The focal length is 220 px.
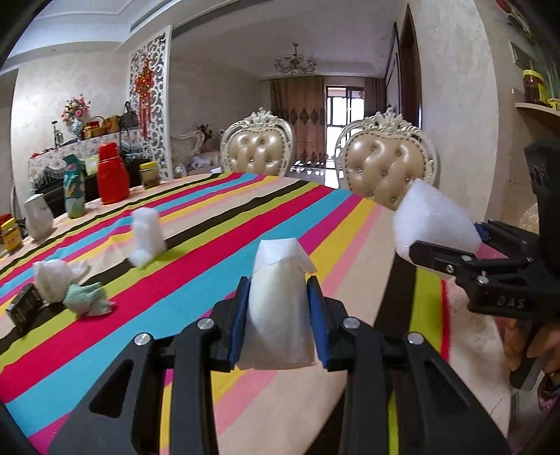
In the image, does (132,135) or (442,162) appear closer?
(442,162)

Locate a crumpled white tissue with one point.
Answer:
(55, 277)

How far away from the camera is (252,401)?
133 mm

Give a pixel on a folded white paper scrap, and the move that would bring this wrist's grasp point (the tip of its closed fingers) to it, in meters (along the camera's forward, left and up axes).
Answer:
(278, 315), offset (-0.039, 0.000, -0.003)

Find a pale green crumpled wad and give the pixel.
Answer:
[87,298]

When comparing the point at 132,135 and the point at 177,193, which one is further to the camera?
the point at 132,135

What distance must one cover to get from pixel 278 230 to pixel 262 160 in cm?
98.7

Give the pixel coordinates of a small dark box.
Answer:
[25, 307]

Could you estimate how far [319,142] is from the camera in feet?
16.907

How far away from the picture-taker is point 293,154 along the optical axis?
124.8 cm

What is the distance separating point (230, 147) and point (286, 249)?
1.426 m

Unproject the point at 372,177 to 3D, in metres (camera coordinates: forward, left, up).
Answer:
(0.968, -0.454, 0.256)

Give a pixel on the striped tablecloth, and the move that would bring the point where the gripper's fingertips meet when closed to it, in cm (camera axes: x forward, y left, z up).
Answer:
(209, 245), offset (24.1, 12.5, 0.8)

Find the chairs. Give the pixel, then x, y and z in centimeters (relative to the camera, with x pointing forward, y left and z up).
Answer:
[388,168], at (92.1, -52.5, 29.8)

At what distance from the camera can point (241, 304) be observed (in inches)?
3.63

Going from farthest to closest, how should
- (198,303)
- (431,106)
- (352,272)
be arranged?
(431,106), (352,272), (198,303)

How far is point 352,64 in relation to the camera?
331.2cm

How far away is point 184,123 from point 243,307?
3.904m

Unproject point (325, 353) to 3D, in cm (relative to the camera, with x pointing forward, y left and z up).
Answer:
(6.5, -1.6, -4.3)

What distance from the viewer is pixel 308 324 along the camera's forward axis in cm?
9.4

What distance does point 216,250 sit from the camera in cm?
35.2

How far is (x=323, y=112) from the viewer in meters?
4.805

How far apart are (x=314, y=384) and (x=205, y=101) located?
4.413 metres
